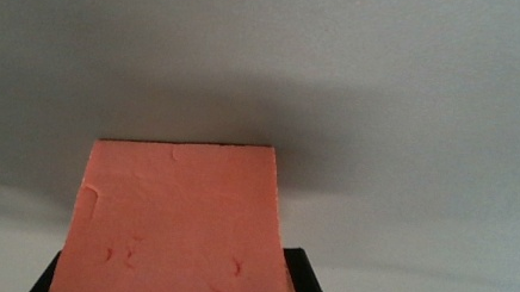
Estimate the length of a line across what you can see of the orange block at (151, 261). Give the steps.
Real size ≈ 6.1 cm
Edge pixels: (59, 261), (283, 261)
Size in pixels = 283 - 59 = 224 px
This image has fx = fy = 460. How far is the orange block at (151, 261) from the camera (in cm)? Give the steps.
Distance = focal length * real size / size in pixels = 460 * 6.1 / 224 = 12.5 cm
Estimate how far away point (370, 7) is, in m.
0.126
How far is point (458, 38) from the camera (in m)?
0.130
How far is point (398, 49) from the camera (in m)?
0.133
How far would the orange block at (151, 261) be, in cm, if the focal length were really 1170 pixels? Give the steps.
Distance = focal length * real size / size in pixels = 1170 * 6.1 / 224 = 31.9 cm
